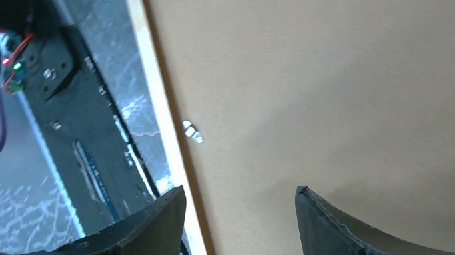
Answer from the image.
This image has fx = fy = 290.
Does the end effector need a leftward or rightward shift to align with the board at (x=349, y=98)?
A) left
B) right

B)

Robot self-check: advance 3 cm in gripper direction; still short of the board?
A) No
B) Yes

B)

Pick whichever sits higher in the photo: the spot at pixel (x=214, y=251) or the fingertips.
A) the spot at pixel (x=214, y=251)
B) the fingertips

B)

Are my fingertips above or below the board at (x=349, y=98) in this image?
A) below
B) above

A)

